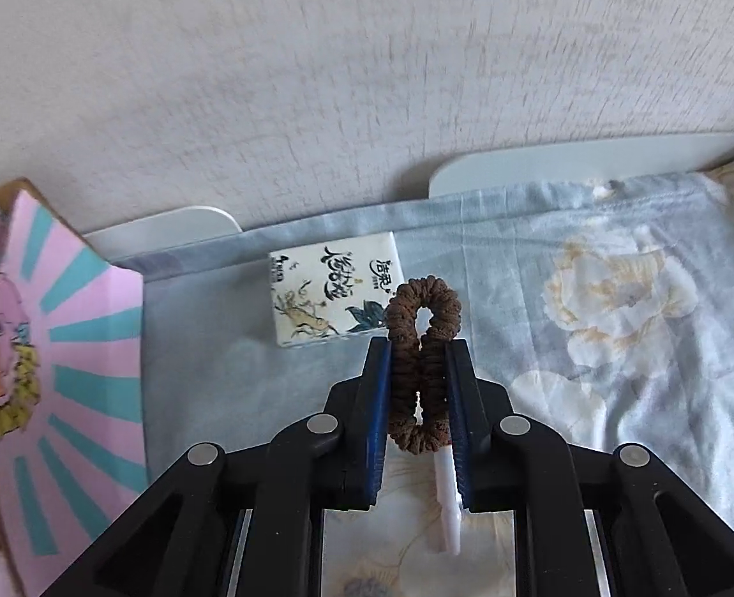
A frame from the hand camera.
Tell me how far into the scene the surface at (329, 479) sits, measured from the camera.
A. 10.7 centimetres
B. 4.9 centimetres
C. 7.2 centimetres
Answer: C
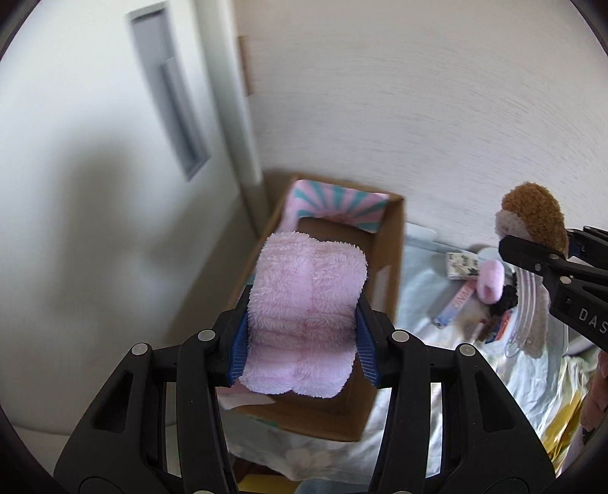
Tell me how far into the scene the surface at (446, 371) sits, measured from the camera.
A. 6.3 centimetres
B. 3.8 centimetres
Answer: A
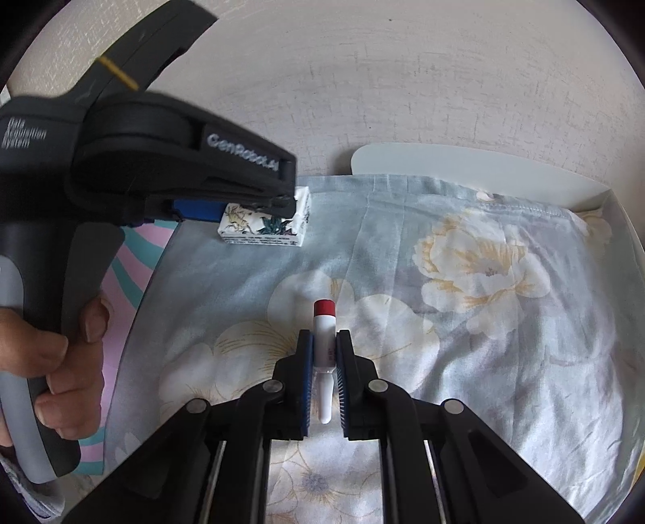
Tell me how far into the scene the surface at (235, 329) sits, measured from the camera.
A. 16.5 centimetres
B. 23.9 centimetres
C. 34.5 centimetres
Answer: A
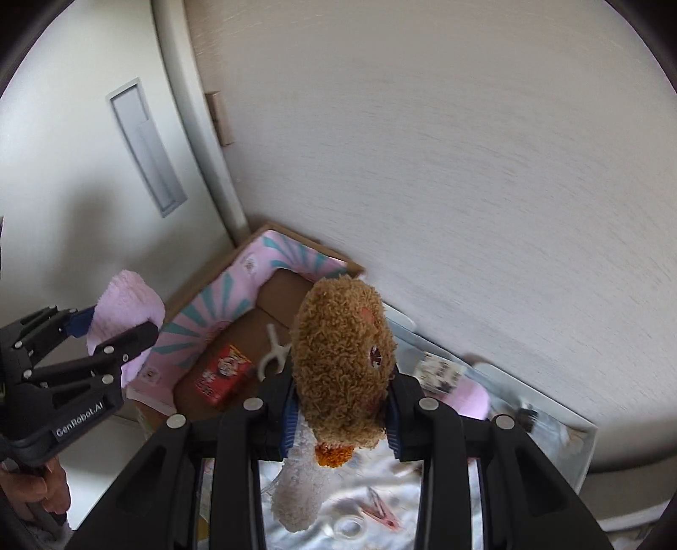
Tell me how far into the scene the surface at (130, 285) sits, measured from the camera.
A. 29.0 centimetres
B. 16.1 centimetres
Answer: B
